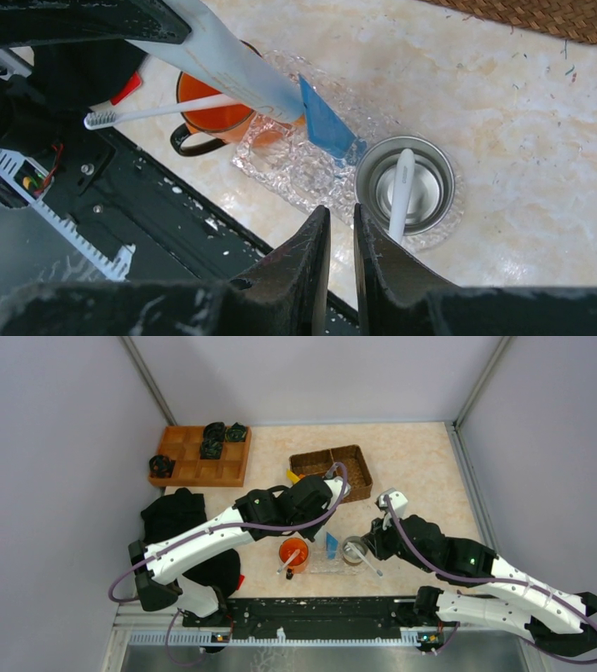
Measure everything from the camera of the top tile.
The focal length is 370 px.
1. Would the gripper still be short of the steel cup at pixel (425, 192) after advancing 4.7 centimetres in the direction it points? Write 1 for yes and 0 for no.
1
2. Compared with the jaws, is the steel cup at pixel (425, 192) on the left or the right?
right
